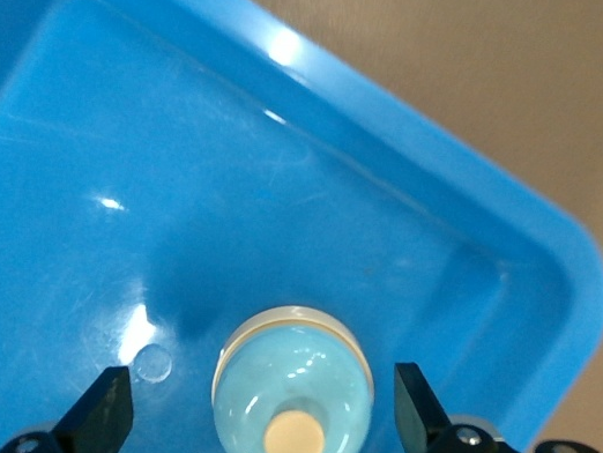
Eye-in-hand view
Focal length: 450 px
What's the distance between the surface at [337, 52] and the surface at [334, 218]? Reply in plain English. Approximately 6.8 centimetres.
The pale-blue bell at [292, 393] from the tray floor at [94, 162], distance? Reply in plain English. They're about 11.8 centimetres apart.
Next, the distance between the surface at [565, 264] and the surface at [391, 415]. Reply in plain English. Roughly 9.5 centimetres in a straight line.
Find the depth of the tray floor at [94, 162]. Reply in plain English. Somewhere near 17.7 centimetres.
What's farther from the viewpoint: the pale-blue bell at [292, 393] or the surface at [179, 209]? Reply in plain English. The farther one is the surface at [179, 209].
